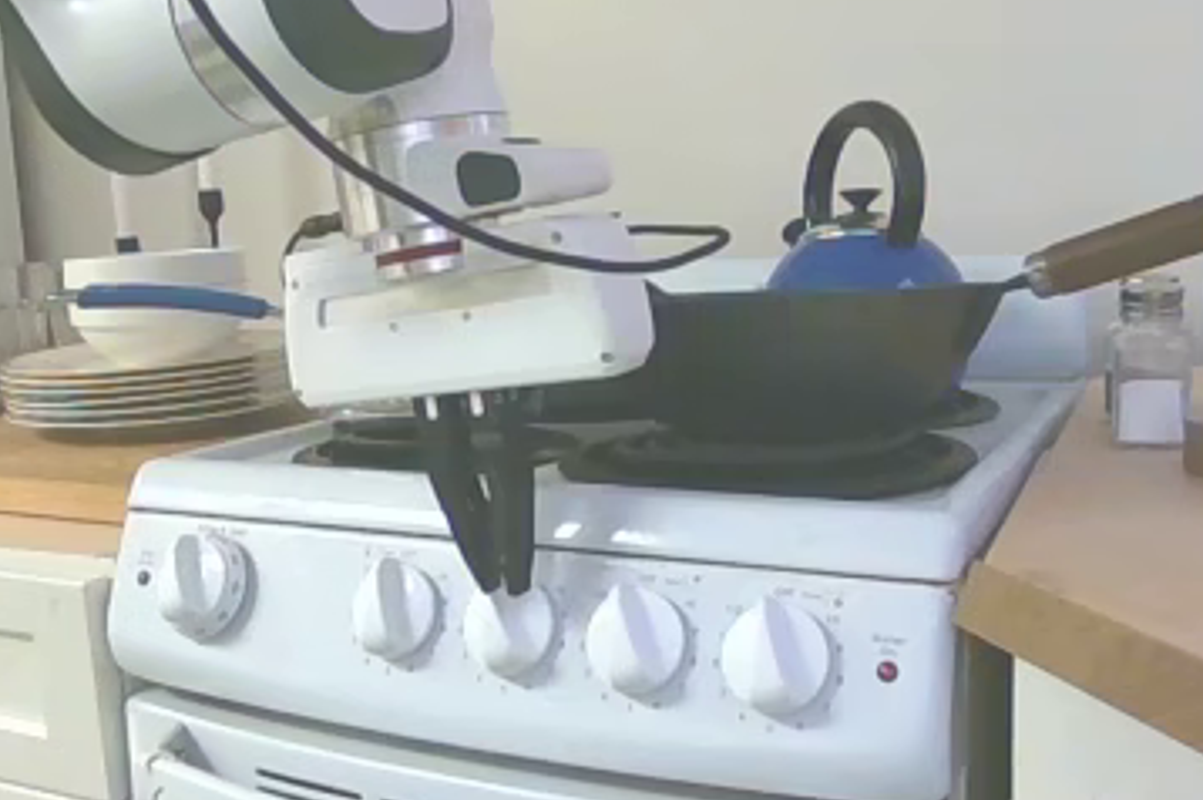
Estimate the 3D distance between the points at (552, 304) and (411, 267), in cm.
7.2
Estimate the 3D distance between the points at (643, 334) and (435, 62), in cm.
14.8
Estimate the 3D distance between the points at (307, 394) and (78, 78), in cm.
19.8
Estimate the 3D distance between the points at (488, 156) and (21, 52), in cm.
20.0
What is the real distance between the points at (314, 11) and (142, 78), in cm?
8.5
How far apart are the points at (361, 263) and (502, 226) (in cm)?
9.4
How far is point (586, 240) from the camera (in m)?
0.570
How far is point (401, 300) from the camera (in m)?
0.637
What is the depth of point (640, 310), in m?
0.589
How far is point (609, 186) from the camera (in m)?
0.606
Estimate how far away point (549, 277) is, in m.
0.587
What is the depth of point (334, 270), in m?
0.654
